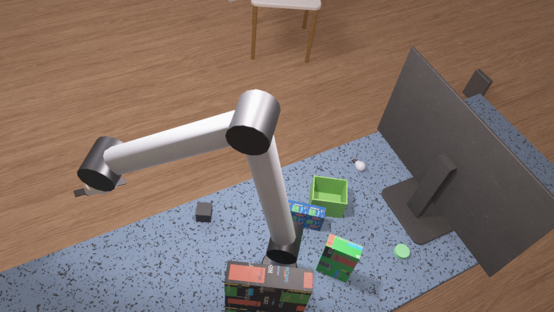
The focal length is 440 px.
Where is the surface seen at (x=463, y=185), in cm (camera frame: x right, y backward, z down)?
(51.1, -119.7, 8.1)

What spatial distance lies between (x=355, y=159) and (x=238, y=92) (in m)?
1.50

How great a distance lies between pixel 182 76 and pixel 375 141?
5.546 ft

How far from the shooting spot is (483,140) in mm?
1083

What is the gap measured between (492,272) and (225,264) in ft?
2.44

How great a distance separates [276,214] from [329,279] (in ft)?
1.37

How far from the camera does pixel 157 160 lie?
0.84m

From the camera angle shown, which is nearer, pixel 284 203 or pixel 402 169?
pixel 284 203

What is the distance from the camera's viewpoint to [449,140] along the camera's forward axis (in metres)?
1.20

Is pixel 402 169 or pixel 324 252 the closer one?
pixel 324 252

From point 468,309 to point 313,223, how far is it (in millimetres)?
1259

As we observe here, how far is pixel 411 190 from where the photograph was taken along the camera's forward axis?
146.6cm

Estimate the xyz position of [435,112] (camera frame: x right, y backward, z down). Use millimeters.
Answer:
(440, -1211, -119)

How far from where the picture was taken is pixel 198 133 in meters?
0.79

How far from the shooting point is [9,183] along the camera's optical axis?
7.561ft

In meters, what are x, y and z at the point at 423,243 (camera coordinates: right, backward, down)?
(0.456, -1.354, 0.271)

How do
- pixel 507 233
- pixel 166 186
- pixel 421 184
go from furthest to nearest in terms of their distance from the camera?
1. pixel 166 186
2. pixel 421 184
3. pixel 507 233

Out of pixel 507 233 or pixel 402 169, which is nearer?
pixel 507 233

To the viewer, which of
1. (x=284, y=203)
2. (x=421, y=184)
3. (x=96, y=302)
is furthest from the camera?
(x=421, y=184)

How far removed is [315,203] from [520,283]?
59.60 inches

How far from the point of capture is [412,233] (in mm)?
1370

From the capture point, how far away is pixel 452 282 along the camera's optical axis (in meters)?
2.19

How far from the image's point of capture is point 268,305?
104.7 cm
